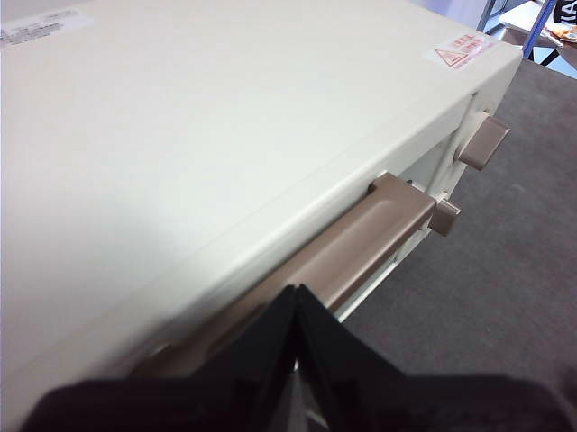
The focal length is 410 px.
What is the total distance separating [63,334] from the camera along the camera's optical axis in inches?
4.36

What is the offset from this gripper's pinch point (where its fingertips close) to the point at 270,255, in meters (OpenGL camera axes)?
(-0.010, 0.016, -0.019)

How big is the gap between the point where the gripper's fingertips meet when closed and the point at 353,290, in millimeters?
33

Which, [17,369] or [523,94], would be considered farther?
[523,94]

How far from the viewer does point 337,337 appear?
93mm

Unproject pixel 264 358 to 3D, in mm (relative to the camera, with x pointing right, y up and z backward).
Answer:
(-6, -30, -85)

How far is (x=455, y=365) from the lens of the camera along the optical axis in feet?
1.07

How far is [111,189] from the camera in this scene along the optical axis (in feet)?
0.48

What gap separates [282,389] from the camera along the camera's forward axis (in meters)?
0.10

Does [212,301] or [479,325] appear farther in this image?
[479,325]

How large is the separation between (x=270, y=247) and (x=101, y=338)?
5.7 cm

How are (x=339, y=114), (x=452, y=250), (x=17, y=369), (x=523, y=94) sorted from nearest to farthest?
(x=17, y=369), (x=339, y=114), (x=452, y=250), (x=523, y=94)

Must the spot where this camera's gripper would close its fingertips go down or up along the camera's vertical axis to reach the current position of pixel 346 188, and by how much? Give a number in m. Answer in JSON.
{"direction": "up", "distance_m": 0.041}

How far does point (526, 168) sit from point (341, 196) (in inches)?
17.03

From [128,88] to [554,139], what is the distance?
21.91 inches

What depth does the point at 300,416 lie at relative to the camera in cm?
20.4

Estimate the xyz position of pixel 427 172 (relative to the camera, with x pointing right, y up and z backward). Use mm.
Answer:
(83, 28, -257)

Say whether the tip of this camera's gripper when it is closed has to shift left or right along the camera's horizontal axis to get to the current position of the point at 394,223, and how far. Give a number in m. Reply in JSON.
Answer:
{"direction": "right", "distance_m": 0.039}

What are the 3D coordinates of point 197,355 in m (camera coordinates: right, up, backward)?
(-0.029, -0.041, -0.120)

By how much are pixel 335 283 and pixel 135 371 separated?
0.07 meters

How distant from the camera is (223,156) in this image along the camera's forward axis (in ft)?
0.54

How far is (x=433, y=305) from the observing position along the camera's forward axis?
14.30 inches

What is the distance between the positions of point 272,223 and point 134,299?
50mm

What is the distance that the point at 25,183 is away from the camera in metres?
0.14

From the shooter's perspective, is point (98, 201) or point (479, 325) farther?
point (479, 325)

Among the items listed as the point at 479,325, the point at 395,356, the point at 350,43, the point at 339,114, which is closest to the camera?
the point at 339,114

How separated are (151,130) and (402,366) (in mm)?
261
